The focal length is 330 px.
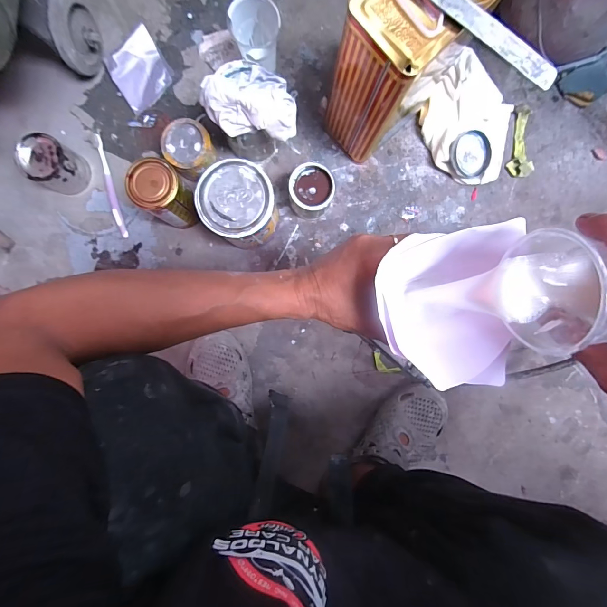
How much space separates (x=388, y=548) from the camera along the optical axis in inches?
10.45

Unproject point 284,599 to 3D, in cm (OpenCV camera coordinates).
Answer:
(-0.9, 14.1, 15.9)

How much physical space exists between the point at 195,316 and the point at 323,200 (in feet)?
1.120

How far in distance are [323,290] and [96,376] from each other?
181 millimetres

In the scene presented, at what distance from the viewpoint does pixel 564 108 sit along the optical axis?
613mm

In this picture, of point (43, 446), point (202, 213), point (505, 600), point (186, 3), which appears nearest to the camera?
point (43, 446)

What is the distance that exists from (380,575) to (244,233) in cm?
39.4

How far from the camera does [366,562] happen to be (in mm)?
253

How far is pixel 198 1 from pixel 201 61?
0.339ft

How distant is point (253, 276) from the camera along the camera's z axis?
29.6 centimetres

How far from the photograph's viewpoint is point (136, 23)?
58.3 cm

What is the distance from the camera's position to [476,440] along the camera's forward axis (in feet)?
2.042

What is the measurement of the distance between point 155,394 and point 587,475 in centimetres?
80.1

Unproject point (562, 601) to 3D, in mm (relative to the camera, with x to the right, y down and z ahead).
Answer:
(158, 182, 204)

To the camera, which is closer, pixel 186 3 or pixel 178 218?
pixel 178 218

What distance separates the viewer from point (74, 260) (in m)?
0.592

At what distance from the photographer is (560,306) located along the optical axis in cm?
22.7

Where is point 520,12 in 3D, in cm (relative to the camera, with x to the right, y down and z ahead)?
(36.0, -48.3, 55.4)

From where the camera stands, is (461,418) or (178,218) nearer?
(178,218)

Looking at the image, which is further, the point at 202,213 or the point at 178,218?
the point at 178,218

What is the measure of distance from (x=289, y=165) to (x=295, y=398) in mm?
420

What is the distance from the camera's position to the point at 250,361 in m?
0.602

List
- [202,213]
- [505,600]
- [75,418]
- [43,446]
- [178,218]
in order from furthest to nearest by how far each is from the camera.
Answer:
[178,218] > [202,213] > [505,600] > [75,418] > [43,446]
